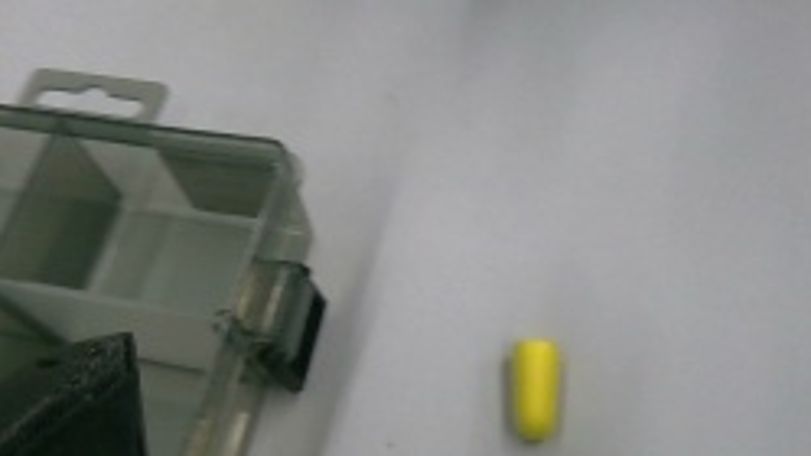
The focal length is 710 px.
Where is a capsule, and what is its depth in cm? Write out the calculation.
Pixel: (535, 389)
Opposite edges: (535, 340), (535, 441)
Size in the image = 441 − 340 = 101 px
Real size ≈ 2.5 cm
Distance from the camera = focal length × real size ÷ size in the image = 710 × 2.5 ÷ 101 = 17.6 cm
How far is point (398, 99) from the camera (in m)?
0.233
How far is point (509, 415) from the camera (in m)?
0.187
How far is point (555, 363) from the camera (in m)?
0.182
